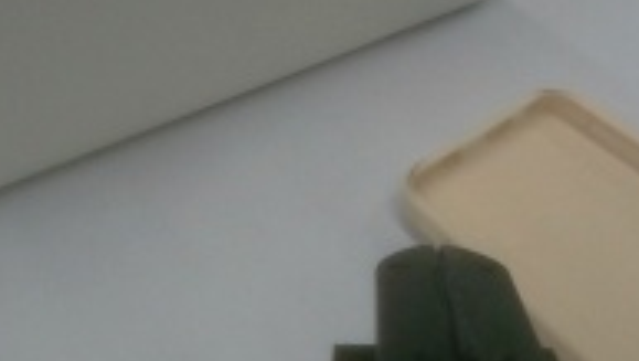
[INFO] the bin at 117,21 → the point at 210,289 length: 87 mm.
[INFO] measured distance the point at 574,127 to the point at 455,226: 66 mm.
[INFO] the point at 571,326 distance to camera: 207 mm.
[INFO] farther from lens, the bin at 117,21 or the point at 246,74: The point at 246,74.
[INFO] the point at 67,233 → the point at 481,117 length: 152 mm.
